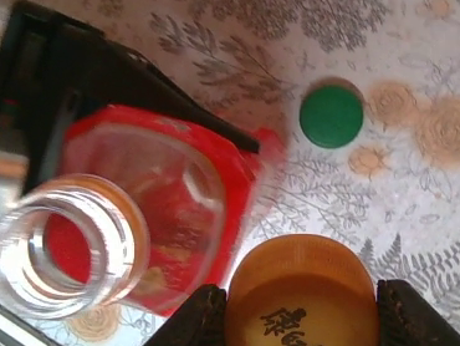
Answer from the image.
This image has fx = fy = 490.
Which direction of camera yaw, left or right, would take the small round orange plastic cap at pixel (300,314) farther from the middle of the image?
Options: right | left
left
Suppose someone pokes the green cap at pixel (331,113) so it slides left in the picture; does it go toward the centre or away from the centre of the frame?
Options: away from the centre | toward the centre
toward the centre
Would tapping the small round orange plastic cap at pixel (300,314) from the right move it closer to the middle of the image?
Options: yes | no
yes
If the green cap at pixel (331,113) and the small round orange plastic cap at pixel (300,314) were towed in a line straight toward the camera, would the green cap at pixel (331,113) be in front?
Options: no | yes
no
